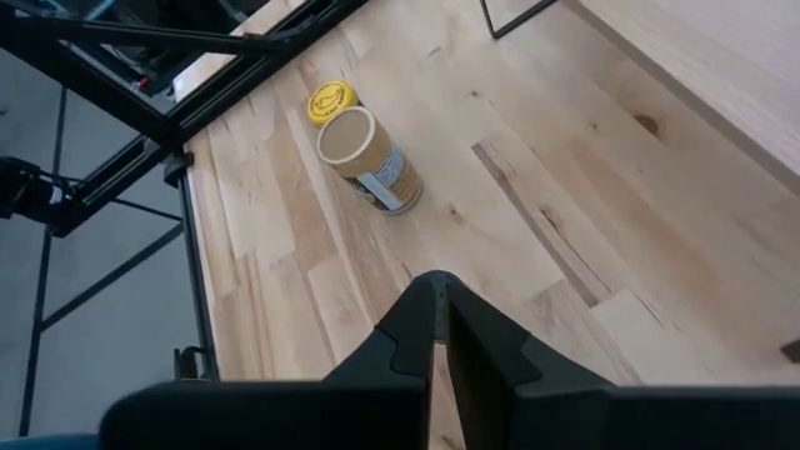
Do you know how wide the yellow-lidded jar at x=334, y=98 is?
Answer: Approximately 4.7 centimetres.
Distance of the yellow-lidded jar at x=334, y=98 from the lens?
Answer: Approximately 37.2 centimetres.
